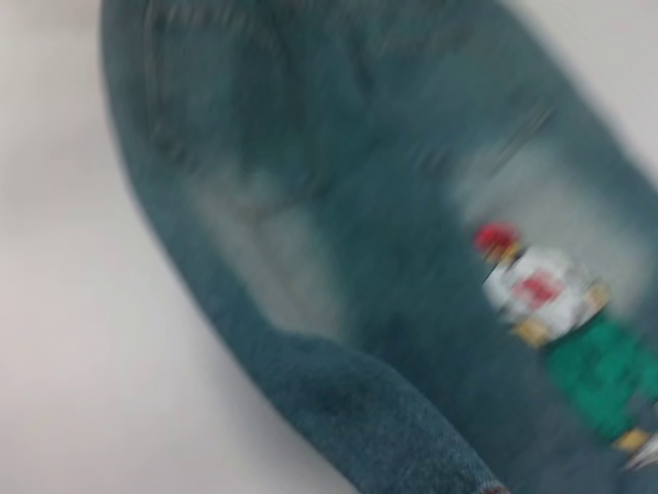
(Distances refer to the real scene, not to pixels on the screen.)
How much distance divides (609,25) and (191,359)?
402mm

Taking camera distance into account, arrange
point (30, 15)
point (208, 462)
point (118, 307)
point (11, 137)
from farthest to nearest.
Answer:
1. point (30, 15)
2. point (11, 137)
3. point (118, 307)
4. point (208, 462)

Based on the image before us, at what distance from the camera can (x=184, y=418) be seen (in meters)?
0.30

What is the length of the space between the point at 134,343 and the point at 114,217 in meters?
0.09

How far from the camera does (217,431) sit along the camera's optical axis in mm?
300

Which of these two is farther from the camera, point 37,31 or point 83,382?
point 37,31

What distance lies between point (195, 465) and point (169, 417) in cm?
2.9

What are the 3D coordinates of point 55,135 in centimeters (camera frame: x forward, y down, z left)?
(42.4, -7.7, 19.0)

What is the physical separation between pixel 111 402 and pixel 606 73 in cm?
39.1

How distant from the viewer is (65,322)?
34.2 cm

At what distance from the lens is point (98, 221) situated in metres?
0.38

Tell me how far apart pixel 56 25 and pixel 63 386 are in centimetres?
31.3

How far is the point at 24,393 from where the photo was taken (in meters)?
0.32

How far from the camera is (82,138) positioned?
0.42 m

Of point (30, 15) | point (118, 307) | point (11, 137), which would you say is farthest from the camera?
point (30, 15)

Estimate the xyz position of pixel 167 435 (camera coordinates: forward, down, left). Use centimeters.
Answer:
(30.2, 9.0, 8.1)

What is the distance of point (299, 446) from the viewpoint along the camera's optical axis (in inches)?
11.60

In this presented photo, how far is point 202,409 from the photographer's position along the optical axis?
307mm

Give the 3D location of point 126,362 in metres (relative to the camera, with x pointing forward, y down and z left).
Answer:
(0.326, 0.059, 0.109)

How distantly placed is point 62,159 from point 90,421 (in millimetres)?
186

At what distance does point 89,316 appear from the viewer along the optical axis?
344 mm

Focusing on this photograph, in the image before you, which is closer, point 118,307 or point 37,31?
point 118,307

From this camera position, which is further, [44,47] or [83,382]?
[44,47]
